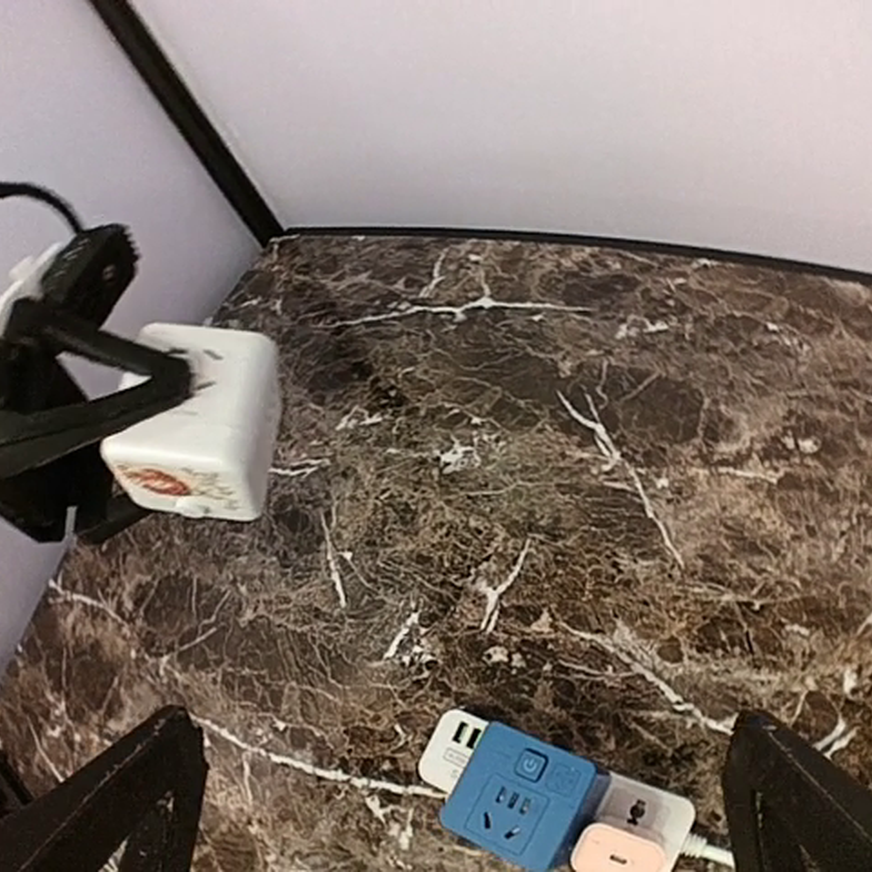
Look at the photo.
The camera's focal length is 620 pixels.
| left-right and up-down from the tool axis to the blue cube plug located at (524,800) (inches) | right 1, down 7 |
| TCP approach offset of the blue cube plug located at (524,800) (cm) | 9 |
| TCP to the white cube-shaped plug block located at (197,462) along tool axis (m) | 0.11 |
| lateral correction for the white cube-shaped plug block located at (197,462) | left |
